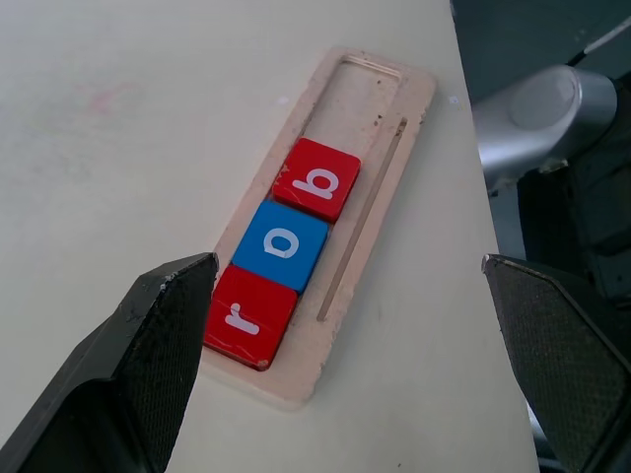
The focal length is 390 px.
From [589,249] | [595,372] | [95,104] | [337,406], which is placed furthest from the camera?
[589,249]

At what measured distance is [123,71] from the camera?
0.679 feet

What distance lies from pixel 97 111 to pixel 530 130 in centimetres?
35.1

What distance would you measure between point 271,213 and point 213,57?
0.106 m

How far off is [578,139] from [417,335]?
289 mm

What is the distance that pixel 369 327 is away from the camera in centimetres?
15.8

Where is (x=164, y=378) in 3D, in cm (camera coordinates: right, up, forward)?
(-2.7, -2.6, 7.0)

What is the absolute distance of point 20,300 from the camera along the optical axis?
16.0 cm

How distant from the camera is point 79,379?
5.6 centimetres

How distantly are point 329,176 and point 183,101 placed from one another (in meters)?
0.091

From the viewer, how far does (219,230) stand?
174 mm

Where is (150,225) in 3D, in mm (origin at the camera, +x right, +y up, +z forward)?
(-74, 6, 174)

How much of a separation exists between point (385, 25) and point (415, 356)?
0.600ft

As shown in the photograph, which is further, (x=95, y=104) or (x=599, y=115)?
(x=599, y=115)

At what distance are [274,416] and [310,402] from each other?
0.046 feet

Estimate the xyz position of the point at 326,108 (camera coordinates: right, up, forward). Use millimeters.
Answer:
(6, 66, 197)

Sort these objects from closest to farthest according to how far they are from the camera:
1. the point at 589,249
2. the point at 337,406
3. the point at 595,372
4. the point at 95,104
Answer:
the point at 595,372 < the point at 337,406 < the point at 95,104 < the point at 589,249

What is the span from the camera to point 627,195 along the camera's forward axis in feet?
0.933

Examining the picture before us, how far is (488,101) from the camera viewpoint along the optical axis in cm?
38.9

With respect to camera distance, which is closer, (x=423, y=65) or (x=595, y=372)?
(x=595, y=372)

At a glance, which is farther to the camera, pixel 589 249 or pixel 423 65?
pixel 589 249

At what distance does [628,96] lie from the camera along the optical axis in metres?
0.322

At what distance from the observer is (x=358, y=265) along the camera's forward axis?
0.536 ft
